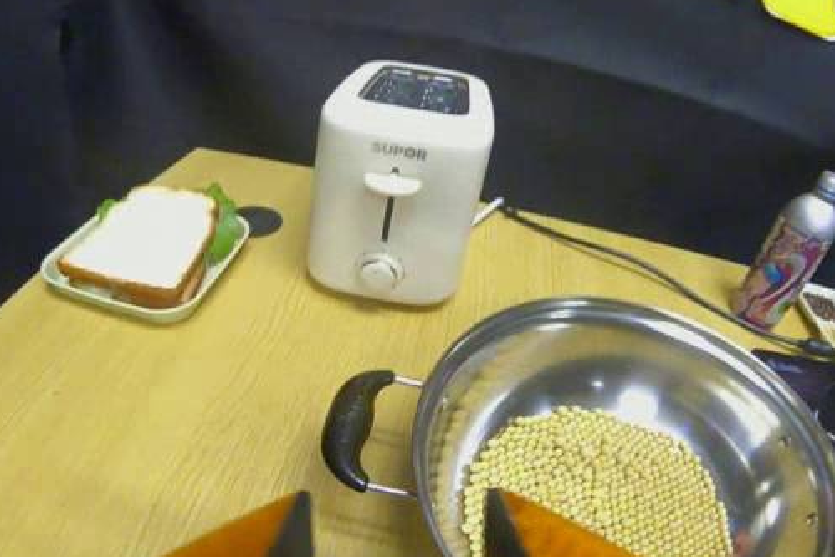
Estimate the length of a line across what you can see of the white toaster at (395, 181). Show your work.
Actual span ≈ 10.9 cm
Edges: (315, 168), (479, 195)
Span in pixels = sqrt((479 - 315)^2 + (195 - 168)^2) = 166 px
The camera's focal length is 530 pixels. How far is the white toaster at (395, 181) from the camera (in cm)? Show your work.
Distance = focal length * actual span / span in pixels = 530 * 10.9 / 166 = 34.8 cm
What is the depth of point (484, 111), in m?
0.383
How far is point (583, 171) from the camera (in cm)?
64.2
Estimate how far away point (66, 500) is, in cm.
21.4
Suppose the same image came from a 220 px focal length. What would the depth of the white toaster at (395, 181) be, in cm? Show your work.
Distance = focal length * actual span / span in pixels = 220 * 10.9 / 166 = 14.4 cm
